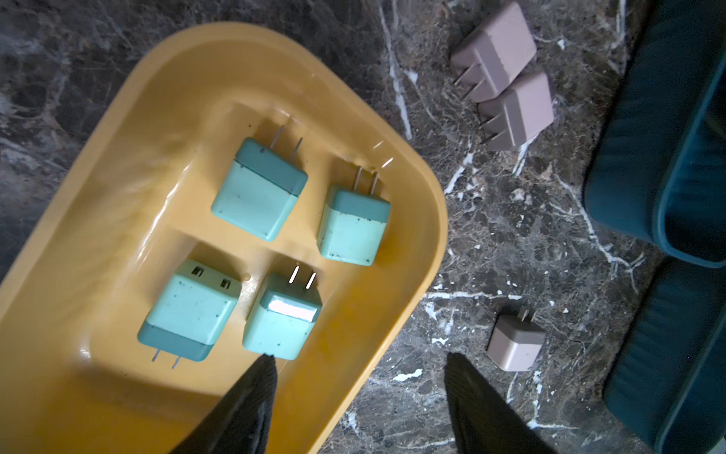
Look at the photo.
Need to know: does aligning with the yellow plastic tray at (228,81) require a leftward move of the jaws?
Yes
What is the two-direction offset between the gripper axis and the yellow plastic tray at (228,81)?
It's 69 mm to the left and 90 mm up in the gripper's frame.
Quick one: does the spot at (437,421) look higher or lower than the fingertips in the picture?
The spot at (437,421) is lower in the picture.
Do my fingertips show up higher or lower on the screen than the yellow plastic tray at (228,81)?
The fingertips are lower in the shot.
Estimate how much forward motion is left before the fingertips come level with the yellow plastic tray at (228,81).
Something like 89 mm.
